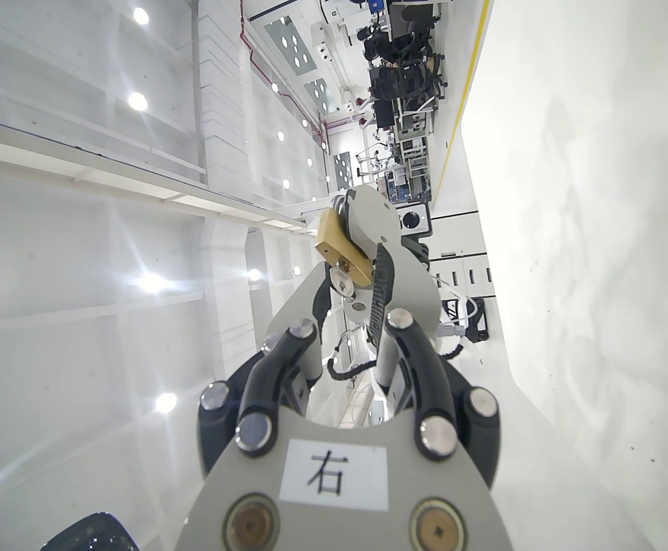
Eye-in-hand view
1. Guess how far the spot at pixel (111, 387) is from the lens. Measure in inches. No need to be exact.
From the viewpoint of this photo, the spot at pixel (111, 387) is 98 inches away.
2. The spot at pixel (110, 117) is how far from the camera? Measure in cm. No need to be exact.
In this image, the depth of the spot at pixel (110, 117) is roughly 288 centimetres.
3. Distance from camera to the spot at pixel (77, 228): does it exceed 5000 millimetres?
nope
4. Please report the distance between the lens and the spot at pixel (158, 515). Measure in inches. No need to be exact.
The distance from the camera to the spot at pixel (158, 515) is 100 inches.
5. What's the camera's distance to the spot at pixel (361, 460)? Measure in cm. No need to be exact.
The spot at pixel (361, 460) has a depth from the camera of 6 centimetres.
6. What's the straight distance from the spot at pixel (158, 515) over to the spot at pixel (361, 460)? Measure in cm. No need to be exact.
The estimated distance from the spot at pixel (361, 460) to the spot at pixel (158, 515) is 434 centimetres.
